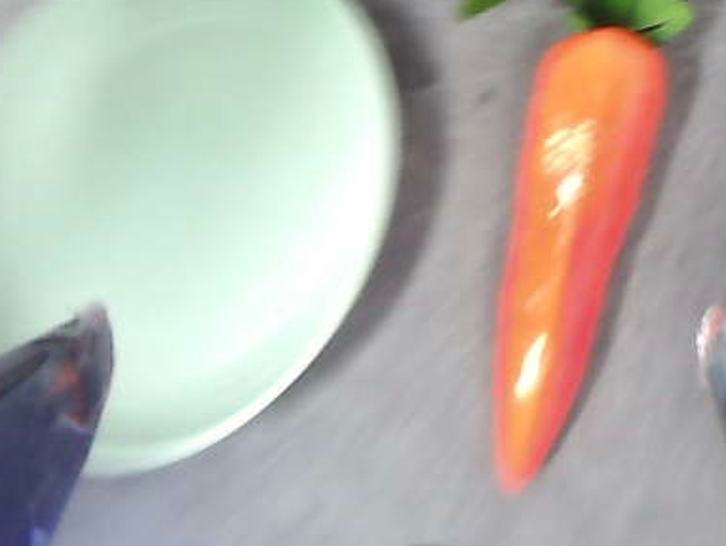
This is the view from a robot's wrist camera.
If the gripper moved a little to the right in this view, would it get closer to the carrot?
yes

If a conveyor moved the carrot sideways until it reached the gripper, would it carry the carrot left or right in the camera image?
left

